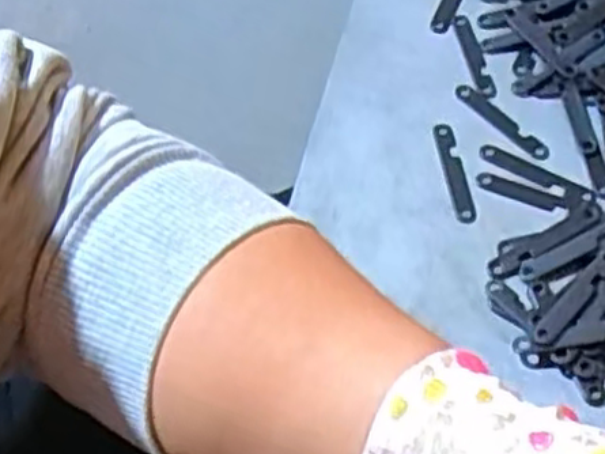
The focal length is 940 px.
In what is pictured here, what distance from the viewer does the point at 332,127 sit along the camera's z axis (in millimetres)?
422

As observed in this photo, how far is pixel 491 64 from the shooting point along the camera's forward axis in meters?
0.439

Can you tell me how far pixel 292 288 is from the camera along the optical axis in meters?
0.288

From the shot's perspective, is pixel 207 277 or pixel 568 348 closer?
pixel 207 277

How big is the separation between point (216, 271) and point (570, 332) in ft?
0.461

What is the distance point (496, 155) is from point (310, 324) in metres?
0.162

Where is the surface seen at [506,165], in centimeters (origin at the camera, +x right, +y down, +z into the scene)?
(8.8, -2.7, 40.6)

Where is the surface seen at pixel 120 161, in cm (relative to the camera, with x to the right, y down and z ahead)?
(-6.3, -2.3, 32.6)

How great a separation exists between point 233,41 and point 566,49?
131.0cm

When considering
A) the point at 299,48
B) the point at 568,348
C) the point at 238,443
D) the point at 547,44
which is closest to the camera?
the point at 238,443

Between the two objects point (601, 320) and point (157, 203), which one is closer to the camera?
point (157, 203)

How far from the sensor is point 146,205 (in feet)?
1.030

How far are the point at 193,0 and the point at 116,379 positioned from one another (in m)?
1.539

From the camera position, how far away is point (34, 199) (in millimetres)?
314

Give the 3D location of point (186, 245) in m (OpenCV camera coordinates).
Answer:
(-0.037, 0.006, 0.299)

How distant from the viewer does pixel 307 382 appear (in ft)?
0.890

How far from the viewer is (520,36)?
44.3 centimetres

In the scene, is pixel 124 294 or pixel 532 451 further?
pixel 124 294

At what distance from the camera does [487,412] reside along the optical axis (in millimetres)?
250

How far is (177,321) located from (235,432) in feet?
0.126

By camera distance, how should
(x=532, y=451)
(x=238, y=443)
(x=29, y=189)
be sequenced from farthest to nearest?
(x=29, y=189) > (x=238, y=443) > (x=532, y=451)

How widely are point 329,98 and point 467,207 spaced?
0.281 feet

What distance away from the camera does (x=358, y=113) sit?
0.414 m
